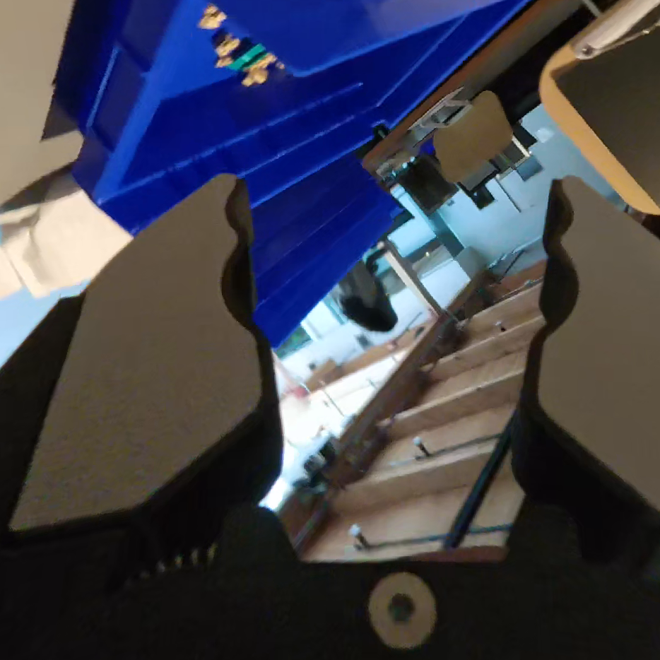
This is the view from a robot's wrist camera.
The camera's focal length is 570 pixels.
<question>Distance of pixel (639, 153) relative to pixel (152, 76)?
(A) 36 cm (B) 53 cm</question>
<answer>B</answer>
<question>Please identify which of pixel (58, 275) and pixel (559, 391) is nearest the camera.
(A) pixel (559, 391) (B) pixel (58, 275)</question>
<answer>A</answer>
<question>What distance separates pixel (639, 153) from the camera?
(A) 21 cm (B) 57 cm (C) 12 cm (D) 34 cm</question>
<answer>B</answer>
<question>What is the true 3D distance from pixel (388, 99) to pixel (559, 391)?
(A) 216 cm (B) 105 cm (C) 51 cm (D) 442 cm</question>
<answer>C</answer>
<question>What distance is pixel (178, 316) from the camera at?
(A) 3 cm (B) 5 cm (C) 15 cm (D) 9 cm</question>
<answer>D</answer>
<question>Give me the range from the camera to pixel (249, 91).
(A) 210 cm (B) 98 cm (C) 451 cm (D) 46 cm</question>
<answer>D</answer>
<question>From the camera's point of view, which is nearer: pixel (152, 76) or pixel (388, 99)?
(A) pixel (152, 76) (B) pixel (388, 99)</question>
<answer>A</answer>
